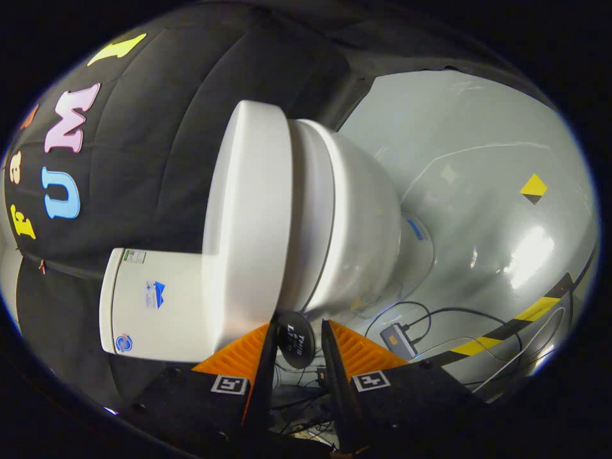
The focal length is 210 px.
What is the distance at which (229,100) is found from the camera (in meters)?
0.553

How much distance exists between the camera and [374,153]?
579 mm

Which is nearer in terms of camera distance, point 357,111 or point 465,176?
point 465,176

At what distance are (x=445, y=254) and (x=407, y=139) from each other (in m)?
0.357

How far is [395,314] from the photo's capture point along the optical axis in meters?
0.423

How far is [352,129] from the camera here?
2.219 feet

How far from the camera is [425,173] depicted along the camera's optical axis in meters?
0.423

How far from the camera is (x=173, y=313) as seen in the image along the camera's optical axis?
35.2cm

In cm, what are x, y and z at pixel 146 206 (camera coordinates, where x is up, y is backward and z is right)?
(12.6, -70.9, -68.6)

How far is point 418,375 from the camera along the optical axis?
0.183 feet

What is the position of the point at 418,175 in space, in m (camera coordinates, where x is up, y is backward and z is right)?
(0.153, -0.441, 0.274)

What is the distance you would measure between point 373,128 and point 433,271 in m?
0.526

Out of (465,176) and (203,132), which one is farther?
(203,132)

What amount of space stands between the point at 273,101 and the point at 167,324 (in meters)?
0.838

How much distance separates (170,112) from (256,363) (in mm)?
805

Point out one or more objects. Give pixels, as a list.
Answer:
- grey box [399,341]
- floor [477,166]
- toilet [324,223]

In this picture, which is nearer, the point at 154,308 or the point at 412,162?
the point at 154,308

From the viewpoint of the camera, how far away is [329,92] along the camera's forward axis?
2.147ft
